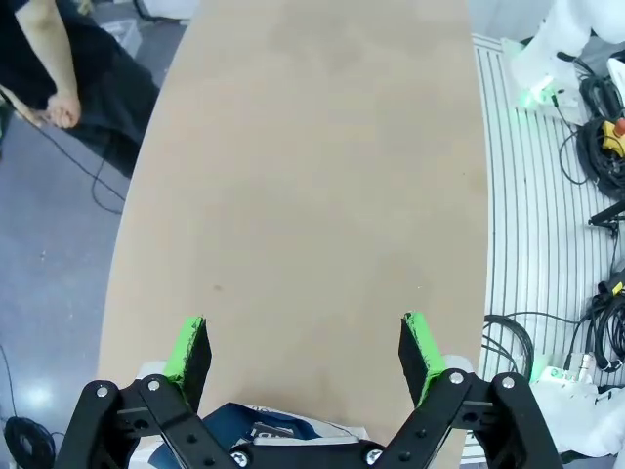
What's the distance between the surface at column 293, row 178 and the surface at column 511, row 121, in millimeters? 584
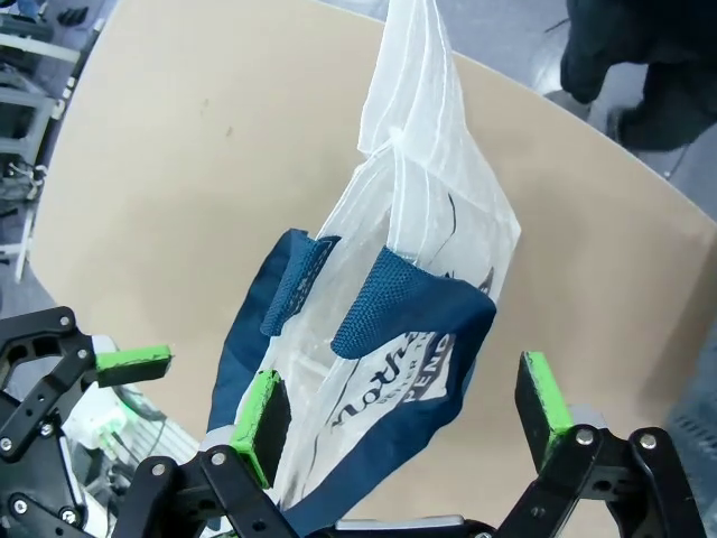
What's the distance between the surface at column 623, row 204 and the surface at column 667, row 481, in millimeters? 367
